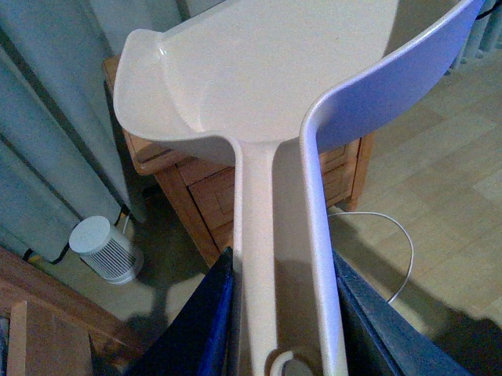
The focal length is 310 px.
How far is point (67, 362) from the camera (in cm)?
49.9
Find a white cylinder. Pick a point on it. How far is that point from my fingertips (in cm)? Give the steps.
Where the fingertips would meet: pixel (277, 257), depth ≈ 10.2 cm
White cylinder: pixel (100, 244), depth ≈ 75.9 cm
Ahead = object depth − fingertip depth = 75.9 − 10.2 = 65.7 cm
Right of the fingertips ≈ -37.5 cm
Down from the fingertips ≈ 10.9 cm
Straight-line distance = √(ahead² + right² + down²) = √(65.7² + (-37.5)² + 10.9²) = 76.4 cm
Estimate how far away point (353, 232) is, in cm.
86.7
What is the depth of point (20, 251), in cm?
85.4
